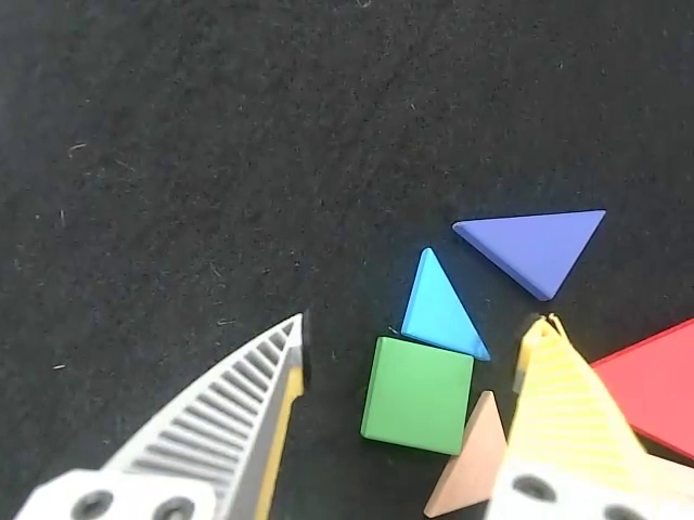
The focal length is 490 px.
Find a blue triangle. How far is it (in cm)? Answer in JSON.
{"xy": [439, 309], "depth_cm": 18.2}
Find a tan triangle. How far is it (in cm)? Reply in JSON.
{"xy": [468, 460], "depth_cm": 17.3}
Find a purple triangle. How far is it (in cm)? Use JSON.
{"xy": [534, 247], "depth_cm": 19.5}
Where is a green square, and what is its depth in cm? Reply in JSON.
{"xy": [418, 393], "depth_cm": 17.3}
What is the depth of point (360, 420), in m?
0.18
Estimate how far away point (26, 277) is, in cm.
16.7
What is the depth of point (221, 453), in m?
0.09
